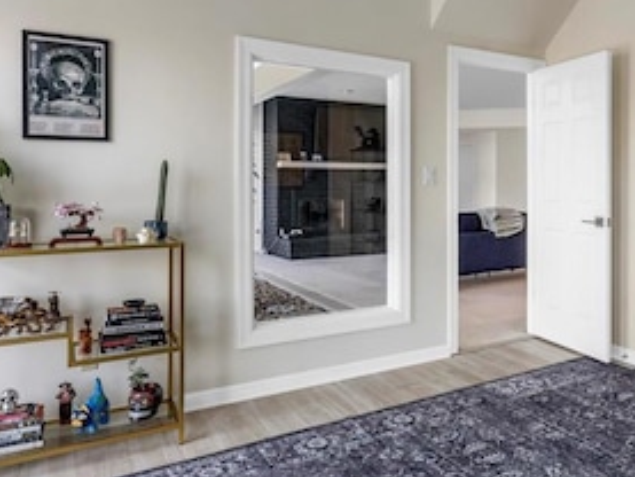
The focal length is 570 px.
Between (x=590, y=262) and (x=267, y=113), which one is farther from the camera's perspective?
(x=267, y=113)

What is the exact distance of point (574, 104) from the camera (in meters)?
3.71

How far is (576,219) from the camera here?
3.77 meters

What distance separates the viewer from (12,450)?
9.17 ft

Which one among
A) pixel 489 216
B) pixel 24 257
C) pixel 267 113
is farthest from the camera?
pixel 489 216

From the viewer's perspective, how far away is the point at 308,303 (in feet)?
13.8

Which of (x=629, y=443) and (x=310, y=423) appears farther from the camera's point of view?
(x=310, y=423)

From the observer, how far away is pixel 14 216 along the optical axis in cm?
298

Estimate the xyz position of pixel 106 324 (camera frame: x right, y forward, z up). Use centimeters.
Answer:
(-93, 299, -38)

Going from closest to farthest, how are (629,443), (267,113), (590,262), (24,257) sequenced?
1. (629,443)
2. (24,257)
3. (590,262)
4. (267,113)

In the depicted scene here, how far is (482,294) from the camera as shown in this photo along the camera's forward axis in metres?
6.16

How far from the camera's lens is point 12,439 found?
2819 mm

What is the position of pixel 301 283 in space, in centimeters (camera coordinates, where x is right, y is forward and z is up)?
(-6, 467, -33)

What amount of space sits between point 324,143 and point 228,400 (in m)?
2.53

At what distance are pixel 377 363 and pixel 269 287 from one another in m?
1.02

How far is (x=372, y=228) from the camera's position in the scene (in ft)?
14.5

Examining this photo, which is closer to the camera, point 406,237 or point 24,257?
point 24,257

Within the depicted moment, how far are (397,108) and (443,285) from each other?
128 cm

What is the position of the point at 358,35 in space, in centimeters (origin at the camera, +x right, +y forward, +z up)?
(29, 352, 130)

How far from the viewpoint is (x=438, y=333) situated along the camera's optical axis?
13.0 feet

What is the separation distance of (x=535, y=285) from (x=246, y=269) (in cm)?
226

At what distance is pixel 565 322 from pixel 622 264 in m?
0.62

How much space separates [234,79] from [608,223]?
2.52 m
